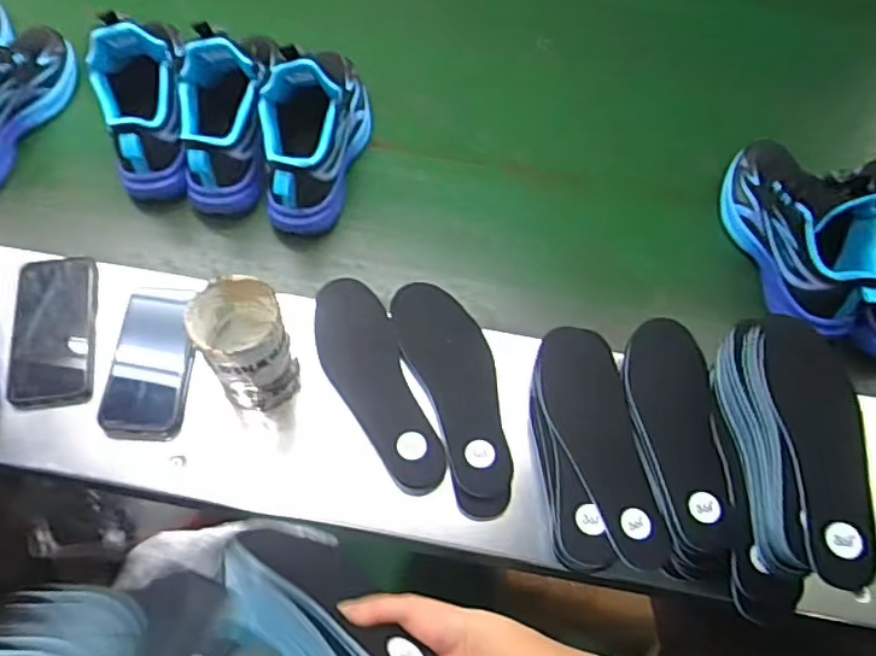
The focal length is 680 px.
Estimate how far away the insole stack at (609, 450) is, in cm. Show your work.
Edges: (558, 327), (632, 568)
Physical size across the view ≈ 24.3 cm
Apparent size = √((632 - 558)² + (568 - 327)²) = 252 px
Depth = focal length × physical size / apparent size = 680 × 24.3 / 252 = 65.6 cm
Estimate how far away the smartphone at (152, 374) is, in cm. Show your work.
Edges: (165, 290), (138, 439)
Physical size across the view ≈ 15.2 cm
Apparent size = √((165 - 138)² + (439 - 290)²) = 151 px
Depth = focal length × physical size / apparent size = 680 × 15.2 / 151 = 68.5 cm
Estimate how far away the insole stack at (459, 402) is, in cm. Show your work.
Edges: (411, 283), (499, 516)
Physical size across the view ≈ 25.3 cm
Apparent size = √((499 - 411)² + (516 - 283)²) = 249 px
Depth = focal length × physical size / apparent size = 680 × 25.3 / 249 = 69.1 cm
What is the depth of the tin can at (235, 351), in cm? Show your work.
Edges: (220, 276), (265, 411)
Physical size across the view ≈ 13.6 cm
Apparent size = √((265 - 220)² + (411 - 276)²) = 142 px
Depth = focal length × physical size / apparent size = 680 × 13.6 / 142 = 65.1 cm
